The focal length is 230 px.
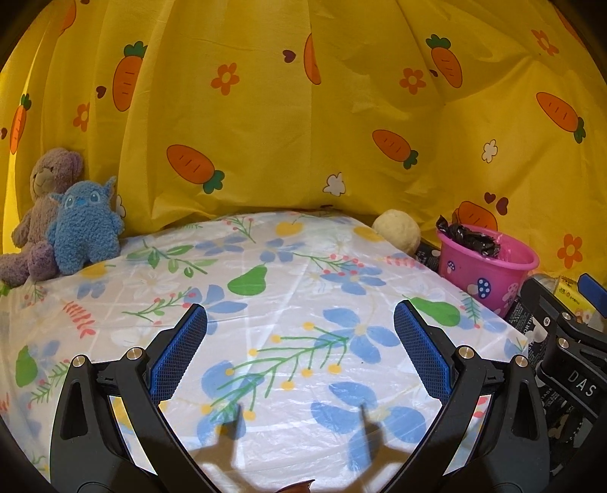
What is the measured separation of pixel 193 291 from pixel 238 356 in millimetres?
147

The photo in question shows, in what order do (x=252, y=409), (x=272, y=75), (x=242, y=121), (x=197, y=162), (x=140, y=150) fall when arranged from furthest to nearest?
(x=197, y=162), (x=242, y=121), (x=272, y=75), (x=140, y=150), (x=252, y=409)

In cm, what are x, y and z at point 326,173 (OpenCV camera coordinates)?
(5.9, -15.7, 51.7)

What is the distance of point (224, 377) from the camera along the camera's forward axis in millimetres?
190

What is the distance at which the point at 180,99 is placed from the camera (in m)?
0.417

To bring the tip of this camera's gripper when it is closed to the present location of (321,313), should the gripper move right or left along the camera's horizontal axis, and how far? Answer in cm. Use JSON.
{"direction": "right", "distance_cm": 2.7}

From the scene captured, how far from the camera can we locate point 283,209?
1.937 ft

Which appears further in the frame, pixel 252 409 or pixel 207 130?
pixel 207 130

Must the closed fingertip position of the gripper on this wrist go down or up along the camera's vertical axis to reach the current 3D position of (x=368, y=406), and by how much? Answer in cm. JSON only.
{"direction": "down", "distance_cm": 11.6}

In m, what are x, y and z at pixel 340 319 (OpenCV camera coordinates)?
(0.051, 0.099, 0.282)

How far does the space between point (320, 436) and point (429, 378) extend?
13.5cm

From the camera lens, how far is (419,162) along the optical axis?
0.635 meters

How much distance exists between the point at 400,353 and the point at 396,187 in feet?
1.876

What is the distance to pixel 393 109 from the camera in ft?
1.810

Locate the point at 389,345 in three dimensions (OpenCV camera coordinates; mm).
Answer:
(104, 121, 238)

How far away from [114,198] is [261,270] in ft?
1.326

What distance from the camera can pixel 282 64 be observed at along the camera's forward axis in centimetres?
37.5

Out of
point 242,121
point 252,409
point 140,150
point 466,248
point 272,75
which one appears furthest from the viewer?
point 242,121

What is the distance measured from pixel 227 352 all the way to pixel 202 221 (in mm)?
402

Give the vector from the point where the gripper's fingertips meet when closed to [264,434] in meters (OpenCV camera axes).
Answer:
(-0.030, 0.125, 0.009)

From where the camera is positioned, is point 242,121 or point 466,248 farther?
point 242,121

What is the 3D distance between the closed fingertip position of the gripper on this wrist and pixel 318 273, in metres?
0.255

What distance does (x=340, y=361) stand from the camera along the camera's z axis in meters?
0.218

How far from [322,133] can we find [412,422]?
520 mm

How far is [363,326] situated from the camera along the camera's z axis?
0.882 feet

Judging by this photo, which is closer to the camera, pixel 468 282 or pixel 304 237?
pixel 468 282

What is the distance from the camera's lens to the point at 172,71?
14.32 inches
